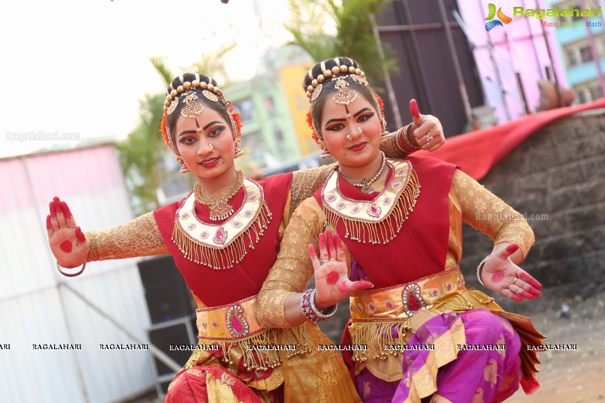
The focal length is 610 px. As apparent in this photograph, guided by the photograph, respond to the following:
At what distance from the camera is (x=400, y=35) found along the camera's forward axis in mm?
8750

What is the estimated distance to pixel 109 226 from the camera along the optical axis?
7.16 meters

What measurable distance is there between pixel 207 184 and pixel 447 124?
6809 millimetres

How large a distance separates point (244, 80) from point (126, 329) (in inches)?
729

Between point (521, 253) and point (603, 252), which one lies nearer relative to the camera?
point (521, 253)

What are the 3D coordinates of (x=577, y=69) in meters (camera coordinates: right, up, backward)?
(5.18, 2.49, -11.46)

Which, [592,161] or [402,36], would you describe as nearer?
[592,161]

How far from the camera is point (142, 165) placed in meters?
11.2

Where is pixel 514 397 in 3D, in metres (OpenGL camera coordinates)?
(1.60, -1.48, -4.57)

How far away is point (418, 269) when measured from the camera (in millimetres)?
2654

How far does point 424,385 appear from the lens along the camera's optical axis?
2.23 metres

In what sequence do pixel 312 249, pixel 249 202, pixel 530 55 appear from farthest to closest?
pixel 530 55 → pixel 249 202 → pixel 312 249

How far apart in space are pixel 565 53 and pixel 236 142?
10.8 m

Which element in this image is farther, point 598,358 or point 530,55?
point 530,55

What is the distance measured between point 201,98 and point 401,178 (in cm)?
105

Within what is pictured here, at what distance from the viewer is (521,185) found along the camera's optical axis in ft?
19.7

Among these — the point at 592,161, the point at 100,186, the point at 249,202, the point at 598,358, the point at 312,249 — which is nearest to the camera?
the point at 312,249

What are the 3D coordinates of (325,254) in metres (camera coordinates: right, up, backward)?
(0.09, -0.21, -2.37)

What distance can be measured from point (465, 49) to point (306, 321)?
8018 mm

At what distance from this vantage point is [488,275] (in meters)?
2.45

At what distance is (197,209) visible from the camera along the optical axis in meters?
3.05

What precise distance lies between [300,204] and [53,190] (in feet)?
15.2

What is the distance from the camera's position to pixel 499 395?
2.46 meters
